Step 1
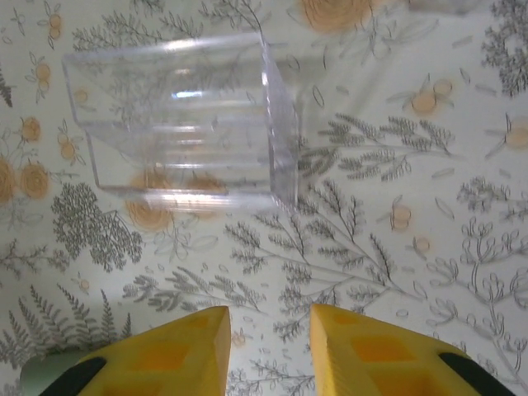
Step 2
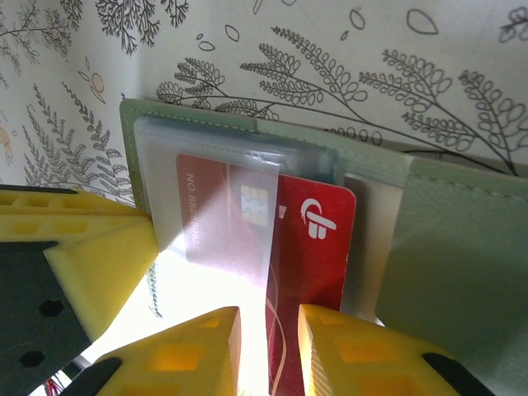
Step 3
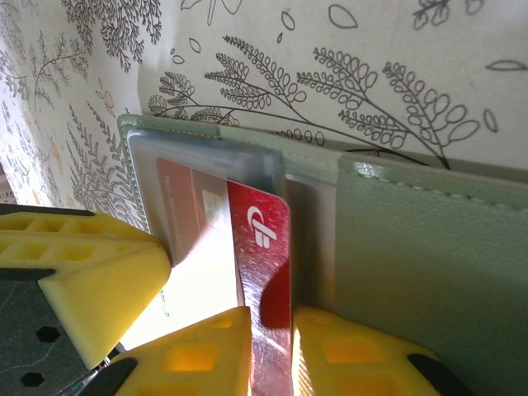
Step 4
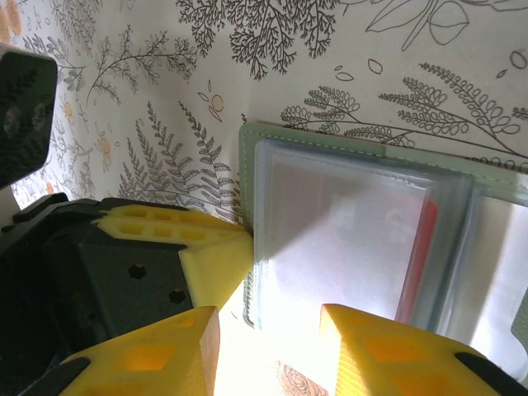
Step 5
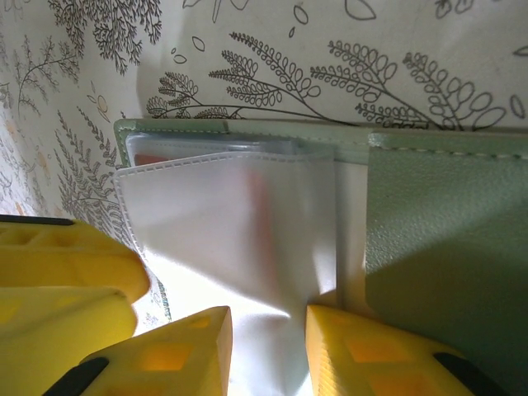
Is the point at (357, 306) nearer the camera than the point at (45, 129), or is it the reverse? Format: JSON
{"value": "point at (357, 306)"}
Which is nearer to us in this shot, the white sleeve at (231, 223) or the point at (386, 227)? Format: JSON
{"value": "point at (386, 227)"}
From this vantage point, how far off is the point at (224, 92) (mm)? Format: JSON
{"value_mm": 90}
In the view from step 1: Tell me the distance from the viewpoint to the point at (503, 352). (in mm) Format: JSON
{"value_mm": 171}
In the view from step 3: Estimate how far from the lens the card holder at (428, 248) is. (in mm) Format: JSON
{"value_mm": 60}
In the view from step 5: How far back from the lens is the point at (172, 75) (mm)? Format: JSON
{"value_mm": 102}
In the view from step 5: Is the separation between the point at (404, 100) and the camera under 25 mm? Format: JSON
{"value": false}
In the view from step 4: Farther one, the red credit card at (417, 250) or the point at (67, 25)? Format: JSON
{"value": "point at (67, 25)"}
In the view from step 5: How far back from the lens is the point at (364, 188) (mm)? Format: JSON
{"value_mm": 71}
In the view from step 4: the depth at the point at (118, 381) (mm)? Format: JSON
{"value_mm": 58}
